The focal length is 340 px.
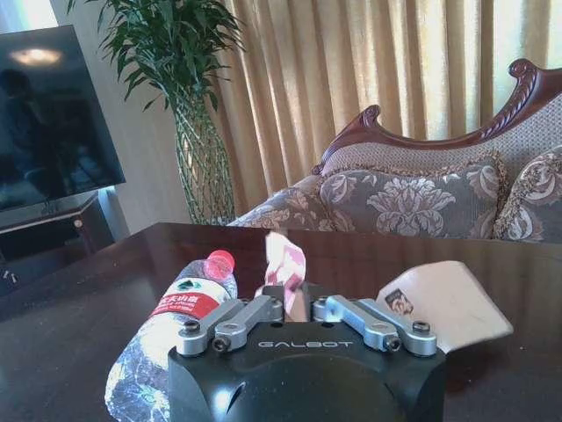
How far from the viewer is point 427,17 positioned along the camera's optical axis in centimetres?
176.0

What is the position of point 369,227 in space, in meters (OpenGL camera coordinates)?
(0.371, -0.057, -1.382)

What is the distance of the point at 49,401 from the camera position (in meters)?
0.292

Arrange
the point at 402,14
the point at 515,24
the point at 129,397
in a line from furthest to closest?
the point at 402,14 → the point at 515,24 → the point at 129,397

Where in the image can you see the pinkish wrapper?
(285, 261)

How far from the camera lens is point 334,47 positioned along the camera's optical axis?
2.076m

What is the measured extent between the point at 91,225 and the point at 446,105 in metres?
2.224

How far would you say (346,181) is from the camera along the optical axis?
4.707 feet

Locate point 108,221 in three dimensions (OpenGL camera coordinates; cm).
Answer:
(-119.9, -6.4, -242.8)

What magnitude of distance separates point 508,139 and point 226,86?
6.213 feet

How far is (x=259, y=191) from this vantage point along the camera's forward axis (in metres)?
2.762

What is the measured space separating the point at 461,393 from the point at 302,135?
2.299 meters

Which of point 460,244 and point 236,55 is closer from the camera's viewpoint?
point 460,244

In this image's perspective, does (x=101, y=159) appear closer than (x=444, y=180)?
No

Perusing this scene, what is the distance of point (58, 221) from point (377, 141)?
1.869 m

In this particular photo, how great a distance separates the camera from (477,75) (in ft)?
5.698

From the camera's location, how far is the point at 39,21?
214.4 cm

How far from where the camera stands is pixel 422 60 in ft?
6.091
